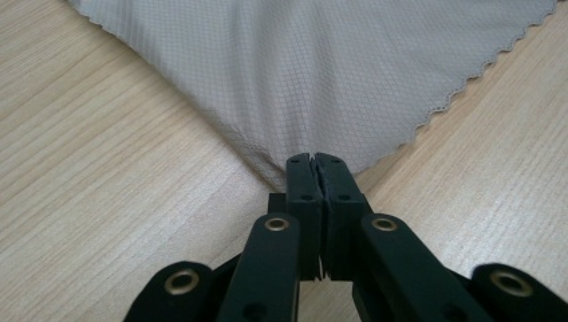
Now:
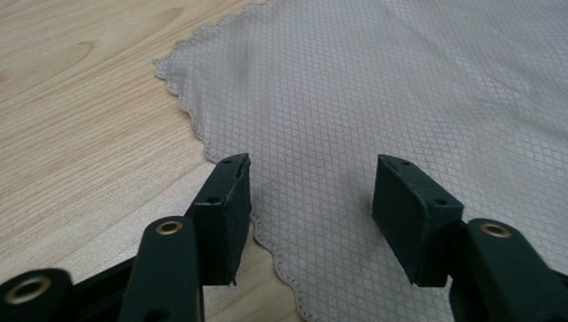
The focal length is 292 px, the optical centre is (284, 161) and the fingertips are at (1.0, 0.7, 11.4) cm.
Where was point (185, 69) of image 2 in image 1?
out of view
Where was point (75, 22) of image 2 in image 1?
out of view
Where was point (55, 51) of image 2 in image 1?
out of view
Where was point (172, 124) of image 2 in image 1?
[72, 29]
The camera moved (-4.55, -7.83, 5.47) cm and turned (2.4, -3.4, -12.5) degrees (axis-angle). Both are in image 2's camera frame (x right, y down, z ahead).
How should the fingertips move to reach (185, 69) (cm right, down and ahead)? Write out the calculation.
Match in image 1: out of view, so can't triangulate
Depth ≈ 14.3 cm
Right of the camera = (x − centre x) × depth / focal length = (185 − 284) × 14.3 / 292 = -4.8 cm
Down from the camera = (y − centre y) × depth / focal length = (69 − 161) × 14.3 / 292 = -4.5 cm
From the fingertips = (right, down, depth) − fingertips = (-4.8, -4.5, 14.3) − (1.0, 0.7, 11.4) = (-5.8, -5.2, 2.9) cm
Between the fingers? no
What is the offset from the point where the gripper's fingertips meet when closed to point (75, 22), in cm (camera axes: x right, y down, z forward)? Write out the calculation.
Match in image 1: out of view, so can't triangulate
Depth ≈ 15.9 cm
Right of the camera ≈ -11.5 cm
Down from the camera ≈ -7.7 cm
From the fingertips = (right, down, depth) − fingertips = (-11.5, -7.7, 15.9) − (1.0, 0.7, 11.4) = (-12.5, -8.4, 4.5) cm
Between the fingers? no
